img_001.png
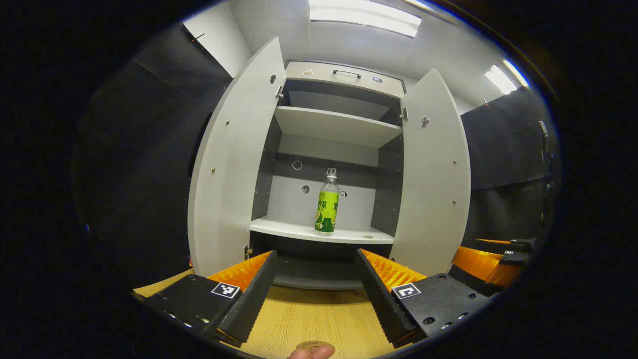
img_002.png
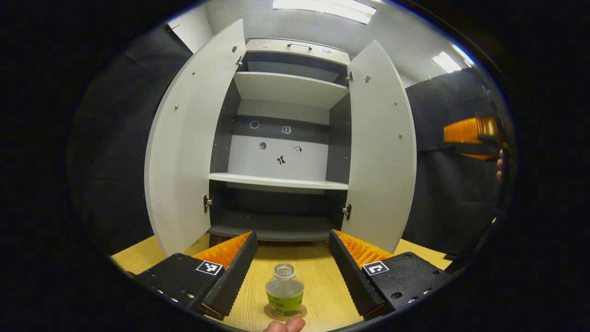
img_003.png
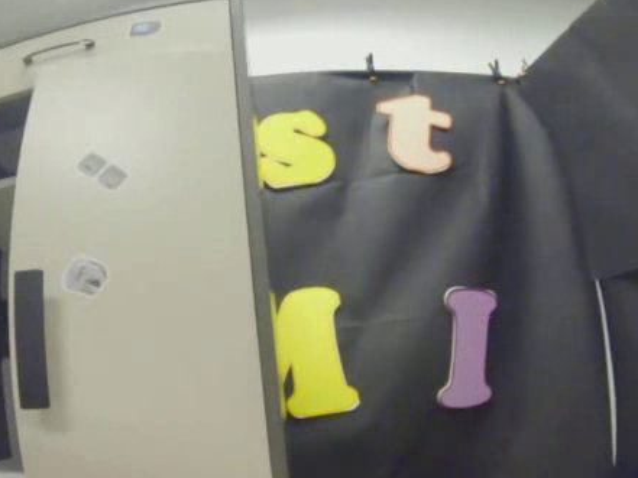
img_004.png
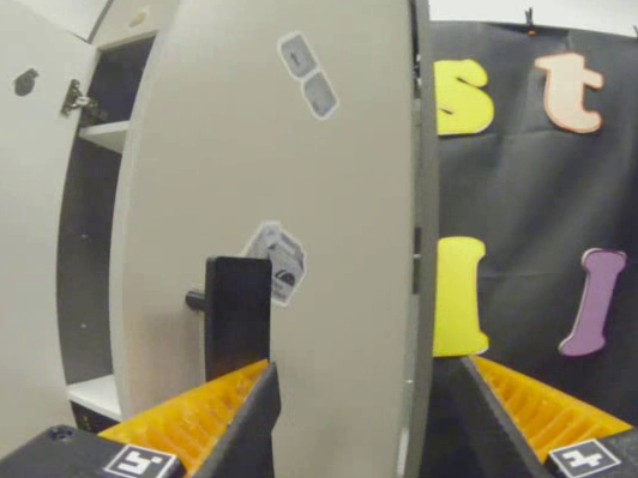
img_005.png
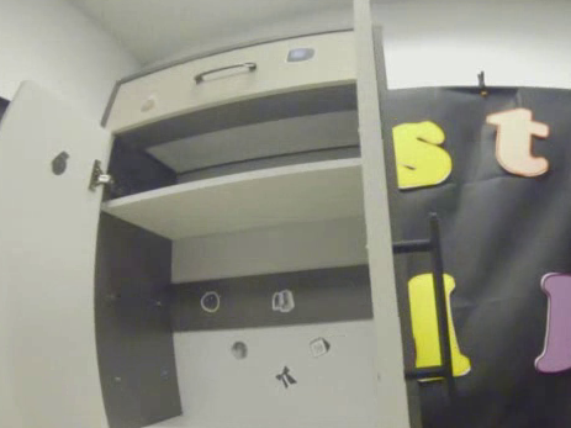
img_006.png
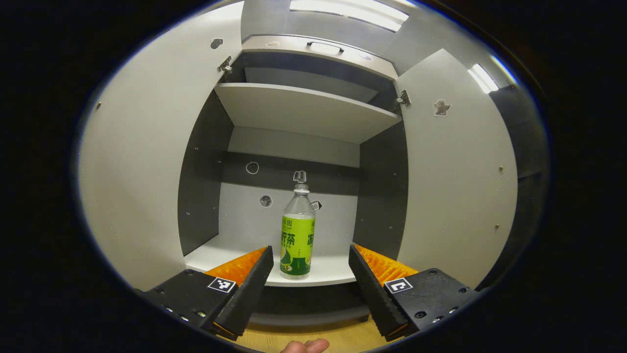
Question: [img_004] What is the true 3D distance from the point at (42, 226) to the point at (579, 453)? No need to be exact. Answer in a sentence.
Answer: The distance is about 584 mm.

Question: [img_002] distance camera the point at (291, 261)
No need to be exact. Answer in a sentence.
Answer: The point at (291, 261) sits about 432 mm away.

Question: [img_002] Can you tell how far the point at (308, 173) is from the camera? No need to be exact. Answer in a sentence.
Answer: The camera is 712 mm from the point at (308, 173).

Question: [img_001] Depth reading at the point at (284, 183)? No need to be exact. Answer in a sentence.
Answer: The depth is 690 mm.

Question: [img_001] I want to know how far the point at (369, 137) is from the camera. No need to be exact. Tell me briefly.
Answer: Close to 631 mm.

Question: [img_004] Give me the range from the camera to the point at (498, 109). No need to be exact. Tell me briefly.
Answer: 794 mm or so.

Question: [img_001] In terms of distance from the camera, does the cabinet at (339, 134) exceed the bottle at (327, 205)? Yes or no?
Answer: Yes

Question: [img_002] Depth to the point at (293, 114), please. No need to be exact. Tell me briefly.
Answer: Depth: 684 mm.

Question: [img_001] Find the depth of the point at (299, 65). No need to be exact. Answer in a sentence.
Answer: The camera is 513 mm from the point at (299, 65).

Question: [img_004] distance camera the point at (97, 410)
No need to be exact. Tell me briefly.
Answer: Close to 439 mm.

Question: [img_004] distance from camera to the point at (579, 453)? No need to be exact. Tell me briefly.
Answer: 63 mm or so.

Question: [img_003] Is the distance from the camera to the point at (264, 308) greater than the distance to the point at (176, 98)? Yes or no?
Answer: No

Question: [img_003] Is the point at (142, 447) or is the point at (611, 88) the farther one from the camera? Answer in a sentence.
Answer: The point at (611, 88) is further away.

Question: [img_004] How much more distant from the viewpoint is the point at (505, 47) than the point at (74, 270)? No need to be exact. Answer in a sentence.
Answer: My estimate is 311 mm.

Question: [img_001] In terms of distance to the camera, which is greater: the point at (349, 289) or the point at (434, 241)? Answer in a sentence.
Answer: It's the point at (349, 289).

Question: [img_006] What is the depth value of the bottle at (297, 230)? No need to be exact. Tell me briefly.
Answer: Approximately 244 mm.

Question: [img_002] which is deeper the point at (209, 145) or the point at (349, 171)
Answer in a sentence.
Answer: It would be the point at (349, 171).

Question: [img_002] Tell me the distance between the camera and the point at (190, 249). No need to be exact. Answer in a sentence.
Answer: It's roughly 358 mm from the lens.

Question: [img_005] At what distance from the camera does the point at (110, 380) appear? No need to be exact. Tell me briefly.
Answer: Estimated at 581 mm.

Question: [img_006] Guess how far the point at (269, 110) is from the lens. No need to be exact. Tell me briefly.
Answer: Estimated at 376 mm.

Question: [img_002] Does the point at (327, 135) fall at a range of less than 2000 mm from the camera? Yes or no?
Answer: Yes

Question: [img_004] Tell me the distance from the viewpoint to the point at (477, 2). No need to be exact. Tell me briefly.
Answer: Somewhere near 878 mm.

